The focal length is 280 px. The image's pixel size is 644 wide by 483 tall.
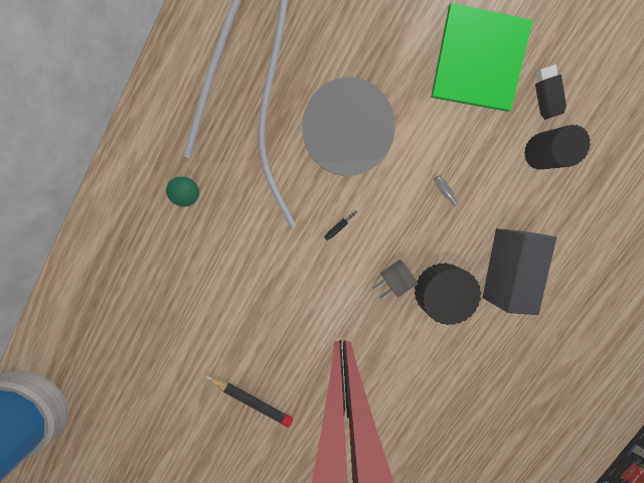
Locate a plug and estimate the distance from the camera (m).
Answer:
[339,226], 0.276 m

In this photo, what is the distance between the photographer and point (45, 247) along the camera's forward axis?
25.79 inches

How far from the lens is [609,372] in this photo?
331mm

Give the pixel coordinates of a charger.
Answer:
[396,279]

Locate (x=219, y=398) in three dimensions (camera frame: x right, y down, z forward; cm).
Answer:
(-11.3, 17.4, 30.9)

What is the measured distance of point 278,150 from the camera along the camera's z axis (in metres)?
0.268

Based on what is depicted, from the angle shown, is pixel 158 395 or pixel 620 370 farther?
pixel 620 370

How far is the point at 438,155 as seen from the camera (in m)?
0.277

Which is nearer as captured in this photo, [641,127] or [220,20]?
[220,20]

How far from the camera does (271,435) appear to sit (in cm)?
32.0

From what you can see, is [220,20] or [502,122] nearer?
[220,20]

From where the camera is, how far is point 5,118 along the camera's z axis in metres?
0.439

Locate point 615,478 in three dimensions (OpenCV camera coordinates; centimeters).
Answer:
(144.7, 116.9, 138.0)

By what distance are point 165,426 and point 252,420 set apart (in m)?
0.095

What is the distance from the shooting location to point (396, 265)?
0.916ft

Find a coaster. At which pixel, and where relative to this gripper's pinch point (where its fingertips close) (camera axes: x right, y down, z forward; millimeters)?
(348, 126), offset (15, -161, 124)

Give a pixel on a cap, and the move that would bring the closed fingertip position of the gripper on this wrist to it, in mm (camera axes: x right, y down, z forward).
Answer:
(448, 293), offset (115, -1, 137)

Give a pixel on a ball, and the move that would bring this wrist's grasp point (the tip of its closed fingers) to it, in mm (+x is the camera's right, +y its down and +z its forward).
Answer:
(182,191), offset (-132, -96, 104)

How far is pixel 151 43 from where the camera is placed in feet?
0.810

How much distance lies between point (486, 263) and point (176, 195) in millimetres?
314

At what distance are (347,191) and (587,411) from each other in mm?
395

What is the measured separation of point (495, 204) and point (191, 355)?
0.356m

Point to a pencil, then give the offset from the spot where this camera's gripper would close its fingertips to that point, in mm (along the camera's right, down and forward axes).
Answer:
(253, 401), offset (-84, 121, 161)
